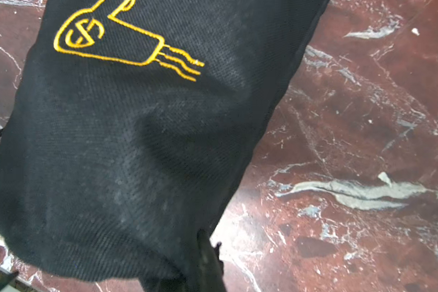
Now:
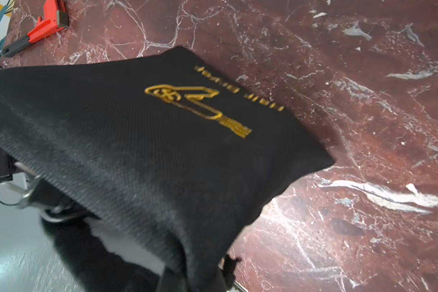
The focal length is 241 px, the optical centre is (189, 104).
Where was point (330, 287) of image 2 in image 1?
out of view
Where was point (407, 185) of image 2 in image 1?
[379, 175]
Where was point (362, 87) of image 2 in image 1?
[319, 52]
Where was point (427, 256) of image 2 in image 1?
[407, 261]
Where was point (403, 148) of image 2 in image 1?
[371, 127]
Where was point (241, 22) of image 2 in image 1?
out of view
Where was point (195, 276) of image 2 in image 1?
on the gripper
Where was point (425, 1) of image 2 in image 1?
out of view
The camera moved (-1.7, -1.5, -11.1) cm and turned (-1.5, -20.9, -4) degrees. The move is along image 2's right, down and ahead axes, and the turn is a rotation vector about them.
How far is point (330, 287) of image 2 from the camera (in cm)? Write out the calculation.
Match in image 1: out of view, so can't triangulate
Depth by eye ≈ 25.5 cm
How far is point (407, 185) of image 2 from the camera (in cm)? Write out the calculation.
Match in image 1: (379, 175)
Lens distortion: small, but non-square pixels can throw off triangulation
Depth by eye ≈ 22.7 cm
